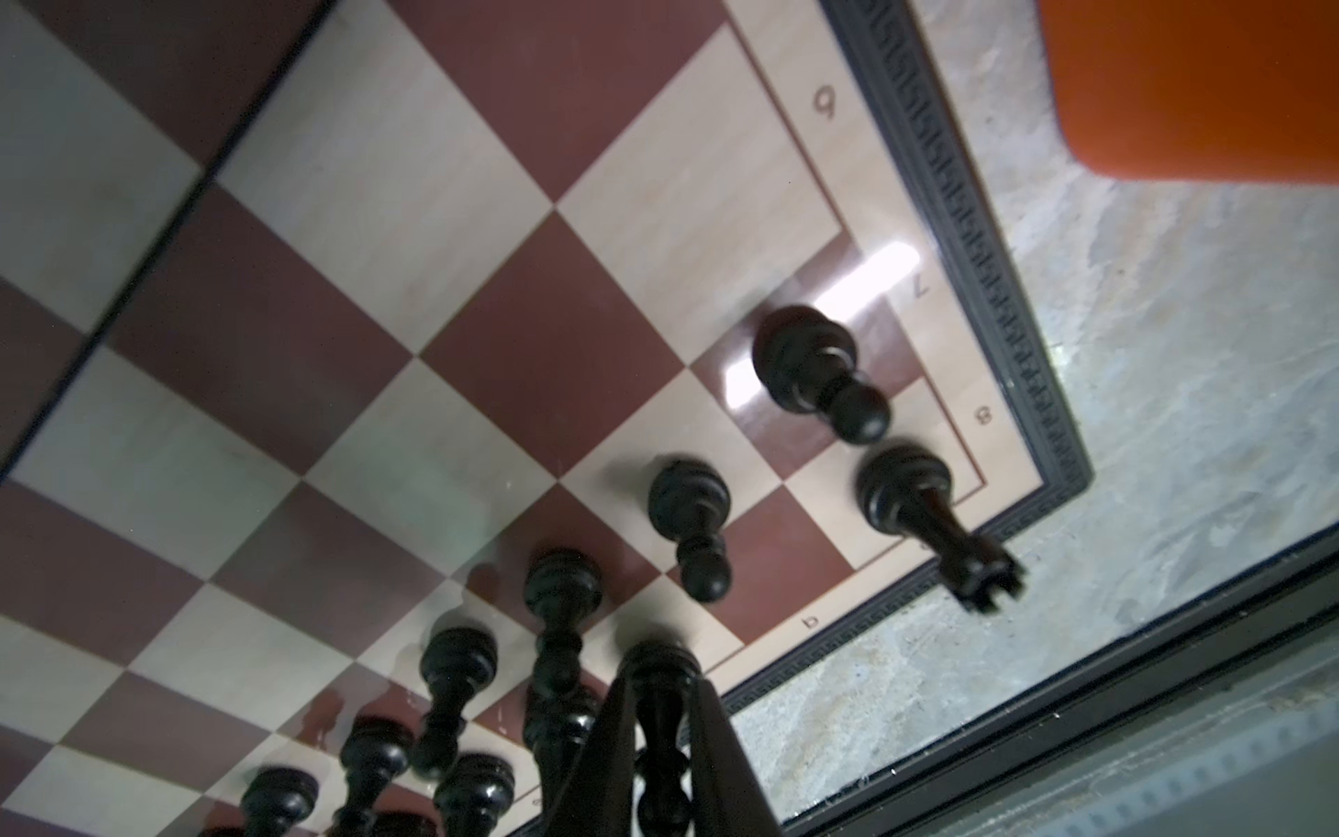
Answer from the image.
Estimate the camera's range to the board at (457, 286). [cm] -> The depth is 7 cm.
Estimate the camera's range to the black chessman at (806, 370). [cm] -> The depth is 7 cm.
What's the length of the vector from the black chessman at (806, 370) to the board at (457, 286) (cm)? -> 5 cm or so.
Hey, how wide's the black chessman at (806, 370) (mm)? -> 14 mm
